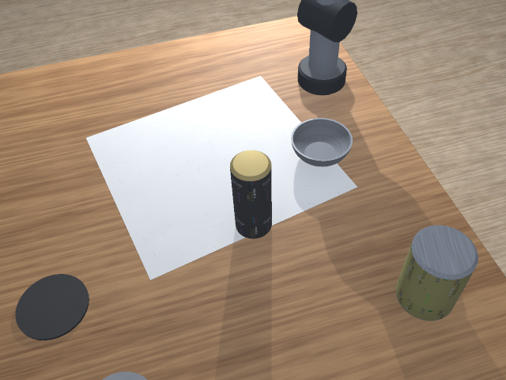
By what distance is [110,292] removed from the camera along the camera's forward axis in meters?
0.695

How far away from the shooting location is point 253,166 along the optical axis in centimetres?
65.2

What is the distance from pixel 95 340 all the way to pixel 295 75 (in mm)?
592

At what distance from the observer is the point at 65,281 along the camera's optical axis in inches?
27.71

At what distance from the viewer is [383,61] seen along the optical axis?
8.242 ft

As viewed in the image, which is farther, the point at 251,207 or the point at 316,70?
the point at 316,70

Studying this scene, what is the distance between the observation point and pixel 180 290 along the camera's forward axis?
2.277 ft

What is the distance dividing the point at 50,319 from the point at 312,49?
0.595m

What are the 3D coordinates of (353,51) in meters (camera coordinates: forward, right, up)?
(2.569, 0.500, 0.684)

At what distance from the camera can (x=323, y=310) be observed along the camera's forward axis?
0.668m

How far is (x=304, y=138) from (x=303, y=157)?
0.067 m

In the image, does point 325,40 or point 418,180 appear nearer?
point 418,180

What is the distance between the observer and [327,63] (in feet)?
2.973

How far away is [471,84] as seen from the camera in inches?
93.75

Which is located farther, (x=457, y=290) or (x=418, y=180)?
(x=418, y=180)

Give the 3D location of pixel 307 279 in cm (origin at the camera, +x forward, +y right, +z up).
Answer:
(69.9, 7.4, -12.0)

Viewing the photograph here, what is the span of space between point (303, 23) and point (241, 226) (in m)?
0.373
